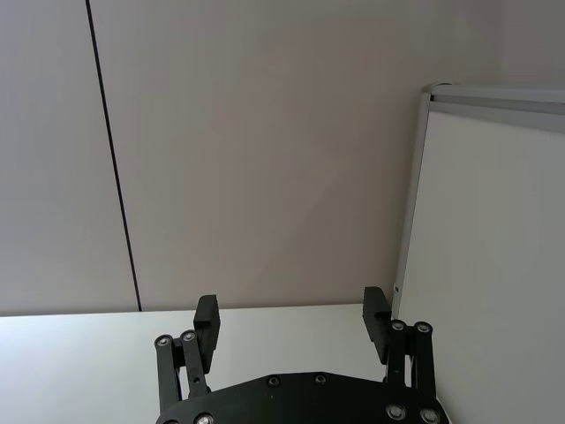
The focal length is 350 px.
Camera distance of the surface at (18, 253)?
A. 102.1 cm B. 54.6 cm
B. 54.6 cm

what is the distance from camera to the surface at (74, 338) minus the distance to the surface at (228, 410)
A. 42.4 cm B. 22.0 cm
A. 42.4 cm

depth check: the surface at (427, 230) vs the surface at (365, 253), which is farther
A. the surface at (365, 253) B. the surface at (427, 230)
A. the surface at (365, 253)

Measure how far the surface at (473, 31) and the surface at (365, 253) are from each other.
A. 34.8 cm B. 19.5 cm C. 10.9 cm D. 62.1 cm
A. 34.8 cm

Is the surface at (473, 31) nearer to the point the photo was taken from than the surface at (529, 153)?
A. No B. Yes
A. No

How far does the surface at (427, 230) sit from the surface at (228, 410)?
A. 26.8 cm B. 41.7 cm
B. 41.7 cm

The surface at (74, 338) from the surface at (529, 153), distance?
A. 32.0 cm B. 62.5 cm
B. 62.5 cm

